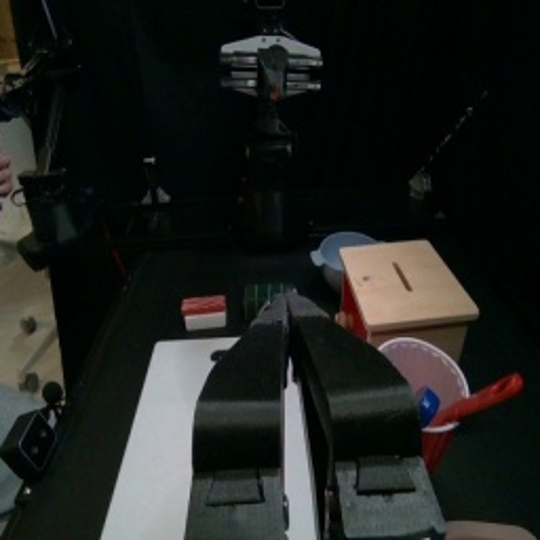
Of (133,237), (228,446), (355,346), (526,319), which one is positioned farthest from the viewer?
(133,237)

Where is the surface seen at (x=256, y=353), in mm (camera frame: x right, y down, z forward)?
(-4, 18, 93)

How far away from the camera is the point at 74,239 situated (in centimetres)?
78.9

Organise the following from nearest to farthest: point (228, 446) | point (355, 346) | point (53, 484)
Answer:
1. point (228, 446)
2. point (355, 346)
3. point (53, 484)

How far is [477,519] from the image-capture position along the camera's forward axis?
361 mm

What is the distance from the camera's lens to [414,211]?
0.873m

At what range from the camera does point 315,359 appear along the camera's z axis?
9.1 cm

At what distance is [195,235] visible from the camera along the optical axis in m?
0.818

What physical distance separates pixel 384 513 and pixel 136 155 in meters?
0.971

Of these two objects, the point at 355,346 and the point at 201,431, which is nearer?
the point at 201,431

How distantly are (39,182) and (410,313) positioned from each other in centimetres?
78.8

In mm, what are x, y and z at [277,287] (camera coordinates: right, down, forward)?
(10, 27, 609)

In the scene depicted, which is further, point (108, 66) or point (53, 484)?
point (108, 66)

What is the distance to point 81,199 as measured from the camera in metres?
0.819

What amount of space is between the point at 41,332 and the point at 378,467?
193.9 cm

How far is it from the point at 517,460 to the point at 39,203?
94.1 cm

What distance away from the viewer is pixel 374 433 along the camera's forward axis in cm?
7.0

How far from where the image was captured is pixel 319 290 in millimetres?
670

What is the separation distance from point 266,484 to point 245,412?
0.038 ft

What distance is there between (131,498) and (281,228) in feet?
1.622

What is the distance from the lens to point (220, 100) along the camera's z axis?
2.785 feet

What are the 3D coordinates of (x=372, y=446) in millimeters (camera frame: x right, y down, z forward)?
(22, 29, 71)
